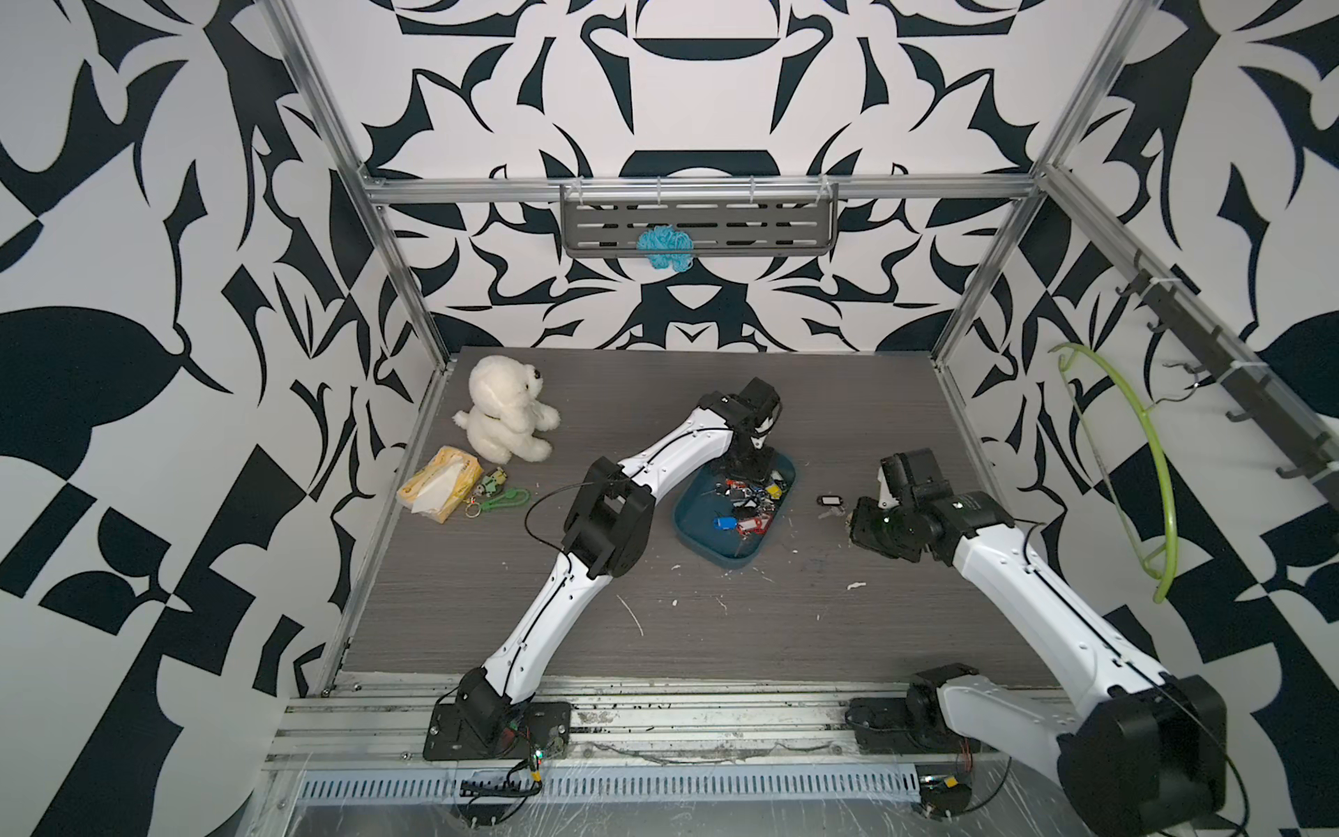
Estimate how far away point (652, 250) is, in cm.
92.5
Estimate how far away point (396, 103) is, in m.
0.84
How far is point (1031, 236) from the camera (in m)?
1.00
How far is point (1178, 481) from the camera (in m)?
0.69
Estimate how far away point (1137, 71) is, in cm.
77.1
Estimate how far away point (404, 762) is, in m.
0.72
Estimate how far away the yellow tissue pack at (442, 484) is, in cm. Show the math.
Edge pixels: (414, 513), (471, 455)
True span ≈ 13.9 cm
Span in pixels = √((471 - 414)² + (513 - 455)²) = 81 px
Focal length ≈ 530 px
Distance from the camera = focal length × true span / span in pixels = 530 × 13.9 / 81 = 91.0 cm
